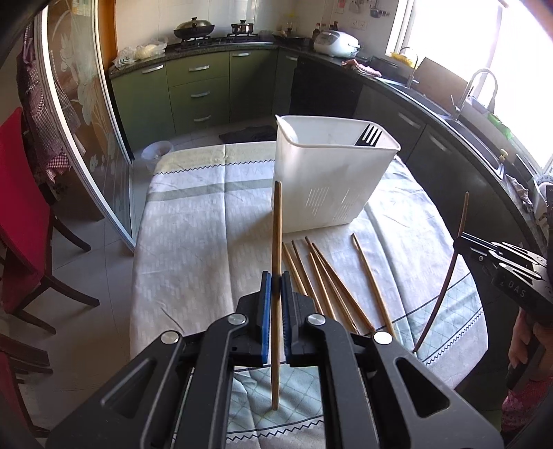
Q1. Depth to point (179, 68), please.
A1. ~106.0 centimeters.

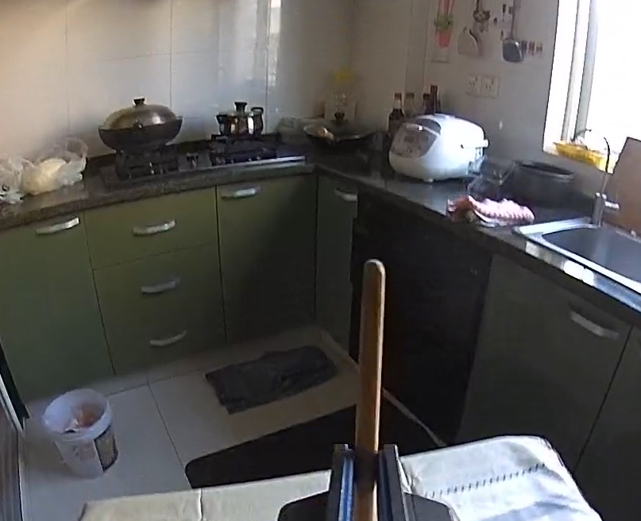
Q2. Depth to point (291, 290), please.
A2. ~200.7 centimeters.

